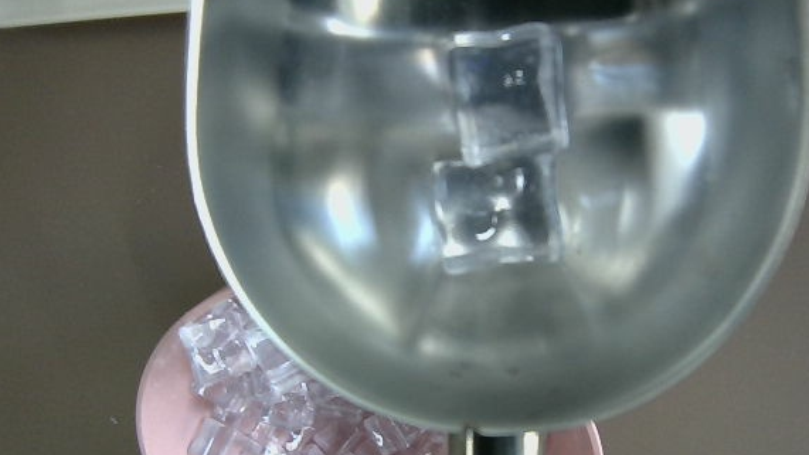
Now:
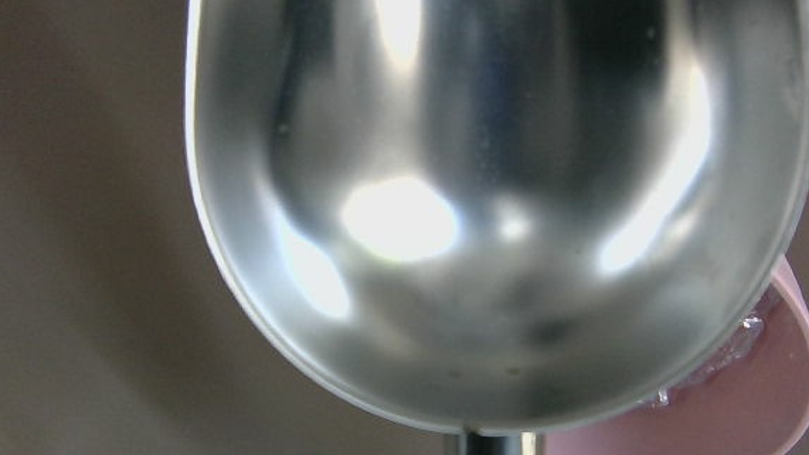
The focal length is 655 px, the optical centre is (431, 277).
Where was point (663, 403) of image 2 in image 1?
out of view
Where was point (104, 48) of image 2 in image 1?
out of view
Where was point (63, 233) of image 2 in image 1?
out of view
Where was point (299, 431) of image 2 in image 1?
out of view
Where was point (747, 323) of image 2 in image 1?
hidden
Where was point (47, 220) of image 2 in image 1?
out of view
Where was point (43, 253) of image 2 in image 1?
out of view
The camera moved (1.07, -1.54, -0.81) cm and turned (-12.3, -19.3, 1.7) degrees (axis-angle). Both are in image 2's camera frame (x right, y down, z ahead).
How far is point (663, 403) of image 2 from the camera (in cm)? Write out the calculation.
Same point in image 1: out of view, so can't triangulate
Depth by eye: about 34.7 cm
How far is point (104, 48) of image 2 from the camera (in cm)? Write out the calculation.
Same point in image 1: out of view, so can't triangulate
Depth by eye: about 40.1 cm
